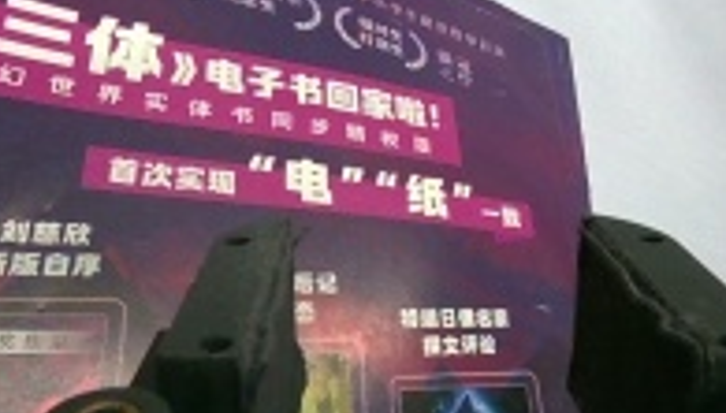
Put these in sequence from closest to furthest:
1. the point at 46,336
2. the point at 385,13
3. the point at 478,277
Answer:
the point at 46,336 → the point at 478,277 → the point at 385,13

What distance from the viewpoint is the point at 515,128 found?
23.4cm

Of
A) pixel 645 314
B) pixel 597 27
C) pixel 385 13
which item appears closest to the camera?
pixel 645 314

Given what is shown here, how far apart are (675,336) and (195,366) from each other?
45 millimetres

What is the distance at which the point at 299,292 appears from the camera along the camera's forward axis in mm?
164

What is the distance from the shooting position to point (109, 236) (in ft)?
0.490

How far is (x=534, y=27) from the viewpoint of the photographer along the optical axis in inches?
10.92

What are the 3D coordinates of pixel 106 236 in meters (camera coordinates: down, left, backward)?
(0.006, 0.047, -0.149)

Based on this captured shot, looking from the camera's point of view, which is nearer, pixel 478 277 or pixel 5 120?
pixel 5 120

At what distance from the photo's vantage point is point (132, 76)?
0.172 meters

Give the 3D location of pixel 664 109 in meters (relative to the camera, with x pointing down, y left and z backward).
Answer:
(-0.036, -0.114, -0.304)

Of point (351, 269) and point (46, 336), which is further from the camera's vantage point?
point (351, 269)

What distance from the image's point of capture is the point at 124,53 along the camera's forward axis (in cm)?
17.4

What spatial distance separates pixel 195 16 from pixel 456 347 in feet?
0.319

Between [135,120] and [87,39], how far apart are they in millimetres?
22

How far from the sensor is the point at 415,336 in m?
0.172

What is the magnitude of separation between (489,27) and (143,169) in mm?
137

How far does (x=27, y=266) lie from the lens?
0.139 m

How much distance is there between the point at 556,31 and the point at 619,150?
0.175 feet

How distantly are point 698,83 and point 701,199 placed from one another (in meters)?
0.064

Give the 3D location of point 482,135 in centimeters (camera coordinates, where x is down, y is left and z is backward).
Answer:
(-1.9, -3.3, -22.3)

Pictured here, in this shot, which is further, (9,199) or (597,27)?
(597,27)

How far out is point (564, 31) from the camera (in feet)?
0.991
